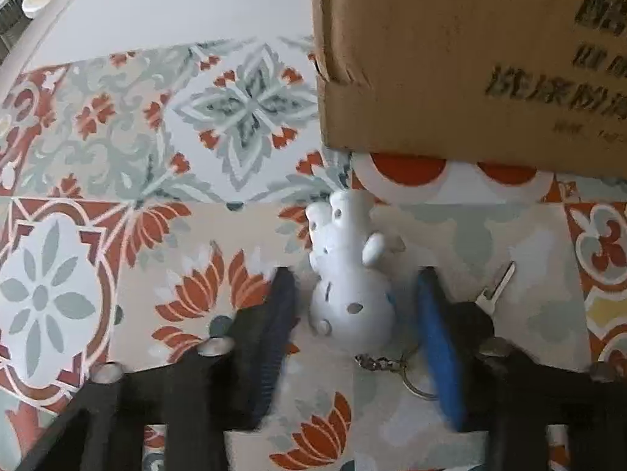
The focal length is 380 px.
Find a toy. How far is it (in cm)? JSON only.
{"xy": [351, 308], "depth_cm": 9.9}
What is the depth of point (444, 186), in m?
0.147
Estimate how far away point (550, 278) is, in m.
0.129
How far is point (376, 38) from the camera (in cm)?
9.5
